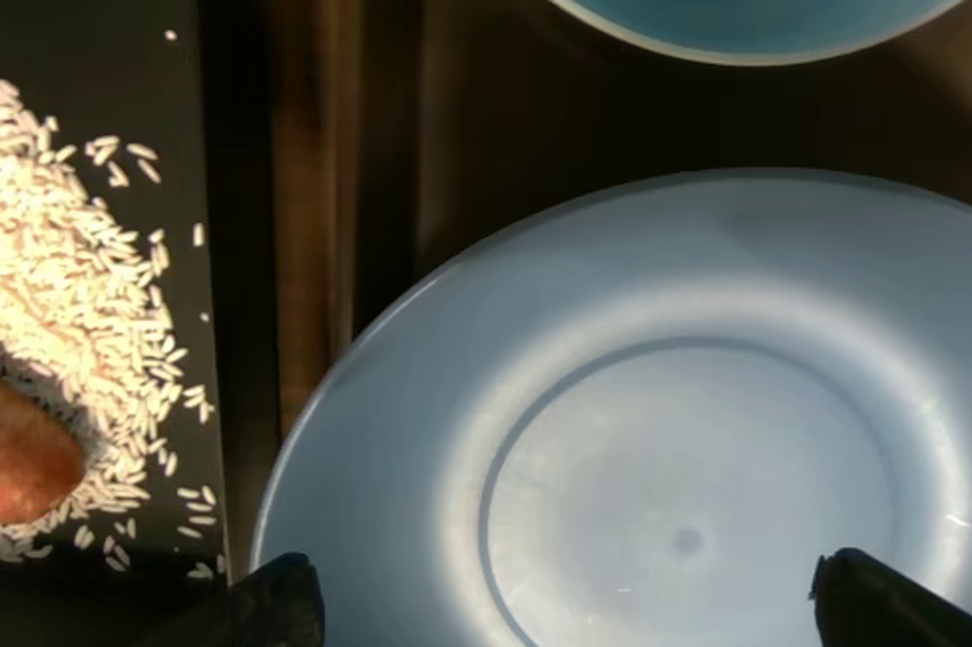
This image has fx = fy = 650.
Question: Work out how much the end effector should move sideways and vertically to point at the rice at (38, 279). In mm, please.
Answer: Left: 132 mm / up: 19 mm

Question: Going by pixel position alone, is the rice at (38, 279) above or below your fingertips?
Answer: Above

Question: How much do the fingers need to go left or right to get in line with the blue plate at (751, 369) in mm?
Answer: Right: 49 mm

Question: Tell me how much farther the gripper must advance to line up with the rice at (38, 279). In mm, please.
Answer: 83 mm

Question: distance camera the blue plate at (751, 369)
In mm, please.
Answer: 169 mm

